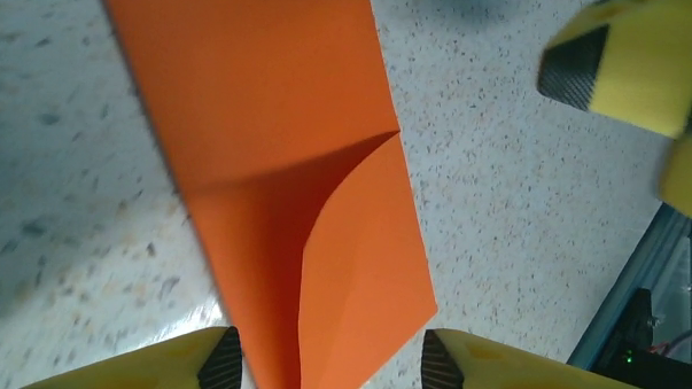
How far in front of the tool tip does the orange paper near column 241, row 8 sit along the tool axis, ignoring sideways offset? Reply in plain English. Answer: The approach depth from the fingertips to the orange paper near column 241, row 8 is about 79 mm.
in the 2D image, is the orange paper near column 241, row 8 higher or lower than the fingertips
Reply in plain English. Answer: The orange paper near column 241, row 8 is higher in the 2D image.
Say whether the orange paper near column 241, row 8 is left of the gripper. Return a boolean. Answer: true
